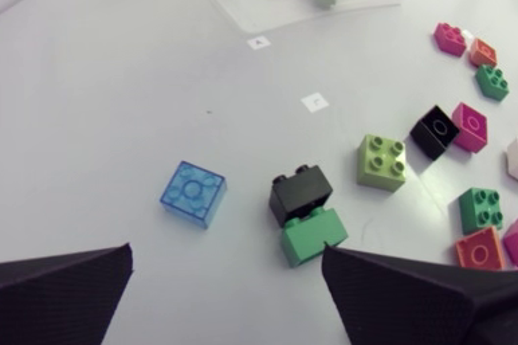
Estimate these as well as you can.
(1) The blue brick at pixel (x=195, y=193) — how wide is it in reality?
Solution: 0.034 m.
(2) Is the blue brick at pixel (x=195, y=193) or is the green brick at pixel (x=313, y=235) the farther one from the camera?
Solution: The blue brick.
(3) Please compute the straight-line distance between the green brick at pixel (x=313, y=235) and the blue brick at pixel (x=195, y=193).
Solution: 0.075 m.
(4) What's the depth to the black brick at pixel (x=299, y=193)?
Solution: 0.168 m.
